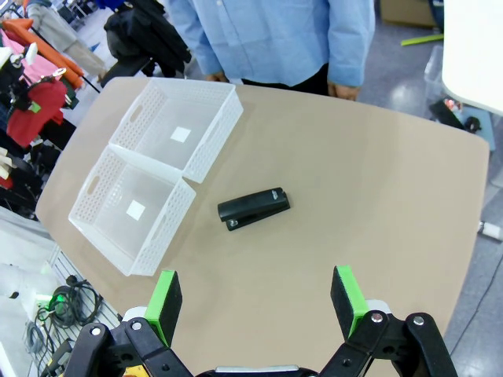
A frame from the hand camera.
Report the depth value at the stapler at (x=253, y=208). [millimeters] 463
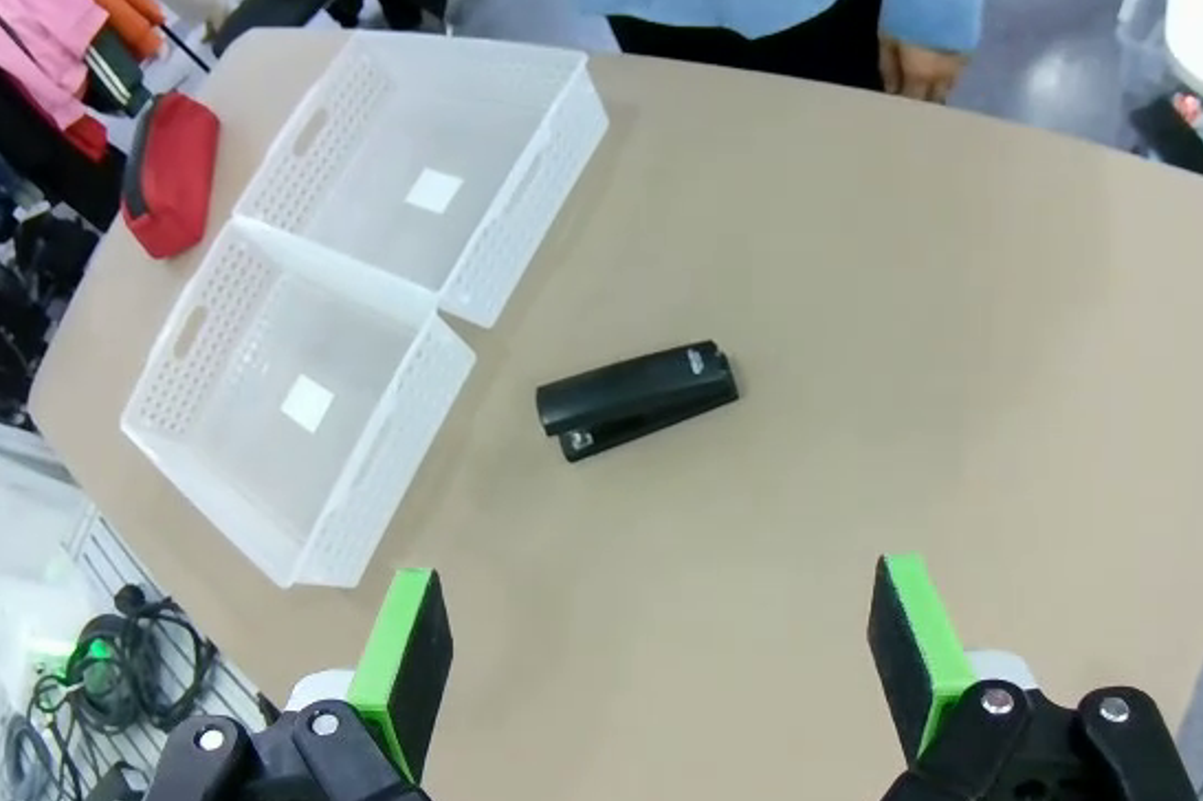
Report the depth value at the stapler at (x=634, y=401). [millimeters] 464
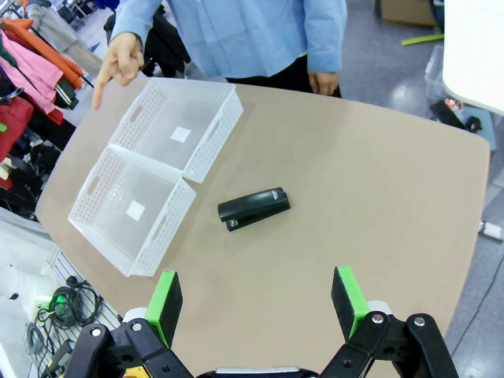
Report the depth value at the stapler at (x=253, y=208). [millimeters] 463
